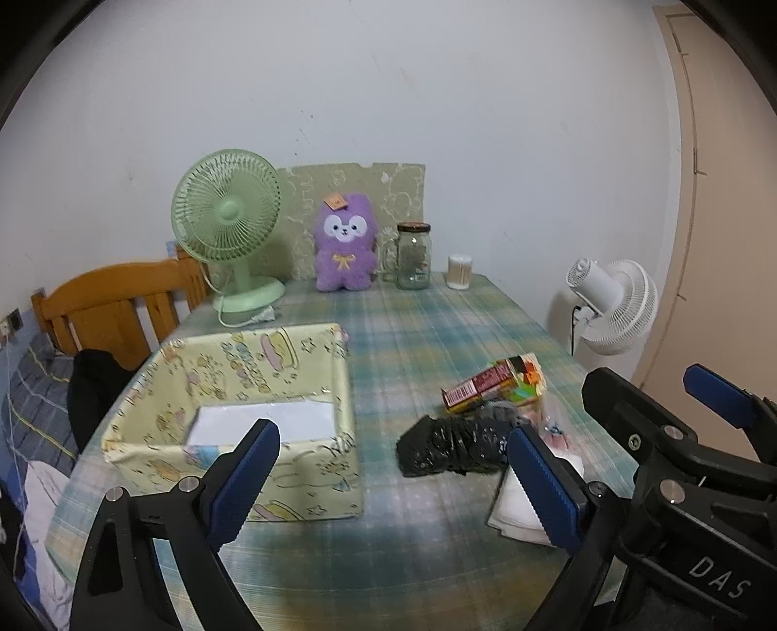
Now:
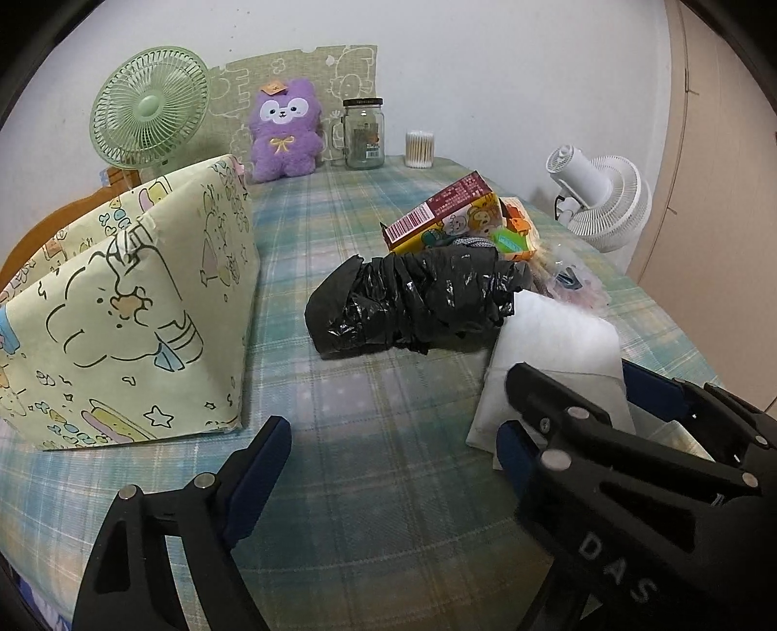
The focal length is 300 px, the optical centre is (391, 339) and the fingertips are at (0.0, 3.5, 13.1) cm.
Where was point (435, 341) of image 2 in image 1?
[470, 469]
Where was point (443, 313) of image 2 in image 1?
[477, 459]
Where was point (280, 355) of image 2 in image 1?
[377, 471]
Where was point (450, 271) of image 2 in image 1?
[483, 438]
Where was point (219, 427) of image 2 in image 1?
[351, 515]
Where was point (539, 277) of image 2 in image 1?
[537, 423]
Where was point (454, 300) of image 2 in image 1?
[484, 454]
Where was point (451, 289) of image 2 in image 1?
[483, 449]
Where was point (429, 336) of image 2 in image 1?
[468, 467]
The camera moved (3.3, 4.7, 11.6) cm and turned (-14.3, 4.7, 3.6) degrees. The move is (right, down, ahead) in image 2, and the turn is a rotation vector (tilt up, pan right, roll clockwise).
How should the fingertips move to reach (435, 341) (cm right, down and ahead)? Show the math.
In image 1: (470, 469)
Lens distortion: too large to triangulate
Depth: about 16.5 cm
Right of the camera = (x - centre x) * depth / focal length = (435 - 391) * 16.5 / 300 = 2.4 cm
Down from the camera = (y - centre y) * depth / focal length = (341 - 339) * 16.5 / 300 = 0.1 cm
Offset = (right, down, depth) - fingertips = (2.4, 0.1, 16.5) - (0.0, 3.5, 13.1) = (2.4, -3.4, 3.4) cm
Would closing now pinch that exact spot? no
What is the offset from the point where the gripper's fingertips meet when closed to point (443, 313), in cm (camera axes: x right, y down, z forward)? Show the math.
In image 1: (477, 459)
Lens distortion: too large to triangulate
Depth: about 13.5 cm
Right of the camera = (x - centre x) * depth / focal length = (443 - 391) * 13.5 / 300 = 2.3 cm
Down from the camera = (y - centre y) * depth / focal length = (313 - 339) * 13.5 / 300 = -1.2 cm
Offset = (right, down, depth) - fingertips = (2.3, -1.2, 13.5) - (0.0, 3.5, 13.1) = (2.3, -4.7, 0.4) cm
Would closing now pinch that exact spot? no
